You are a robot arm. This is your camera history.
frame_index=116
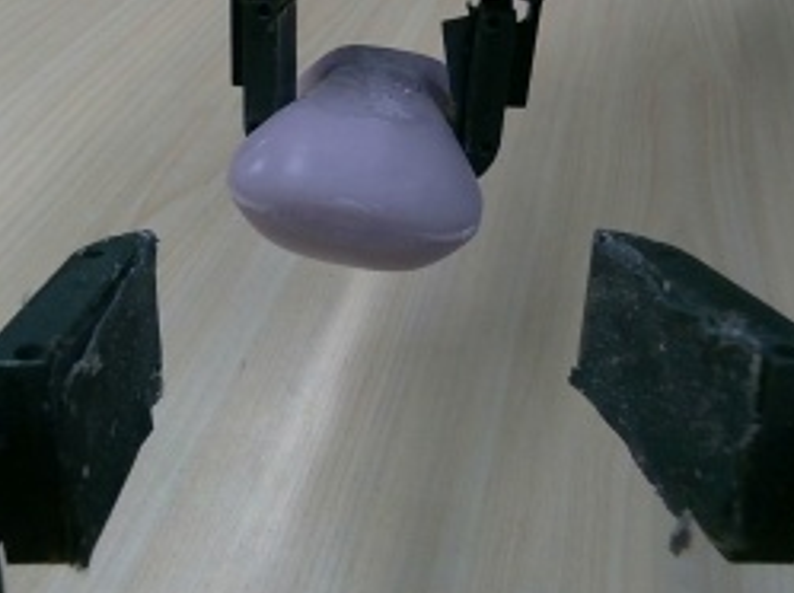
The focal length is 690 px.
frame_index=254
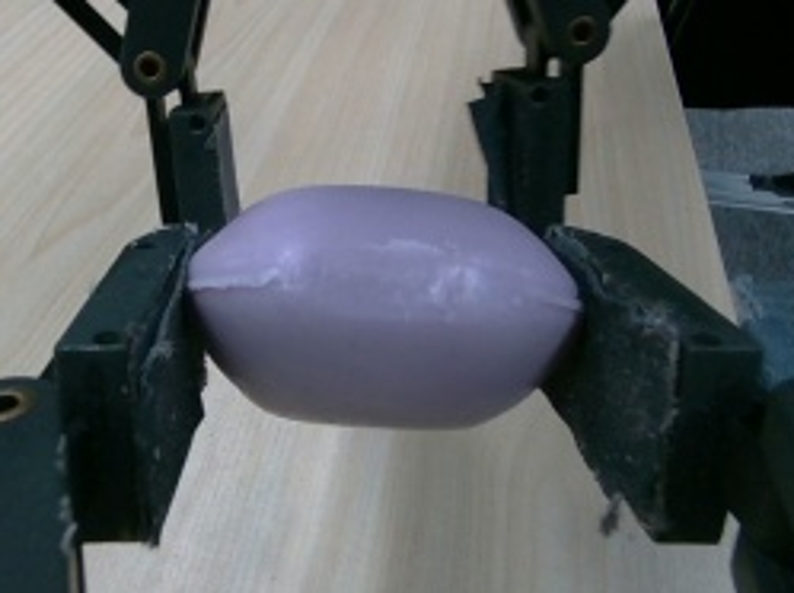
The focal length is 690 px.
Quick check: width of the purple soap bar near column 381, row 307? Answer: Maybe 1.2 in.
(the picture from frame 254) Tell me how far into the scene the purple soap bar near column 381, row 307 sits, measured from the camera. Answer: Roughly 3.1 in from the viewpoint.
